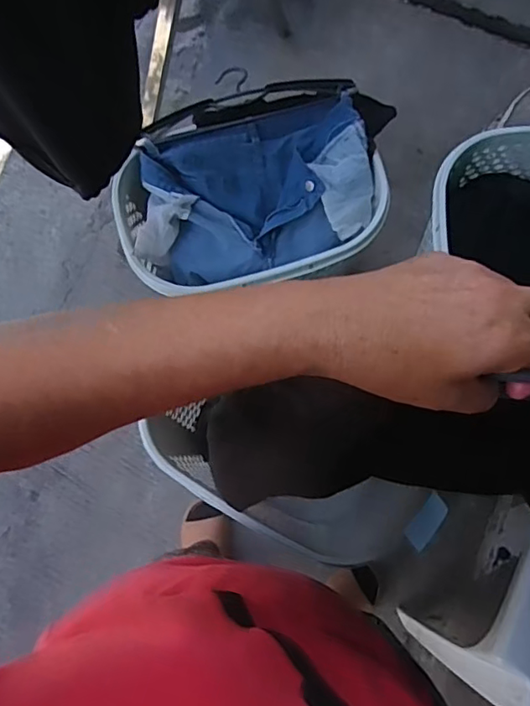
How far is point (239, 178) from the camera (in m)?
0.891
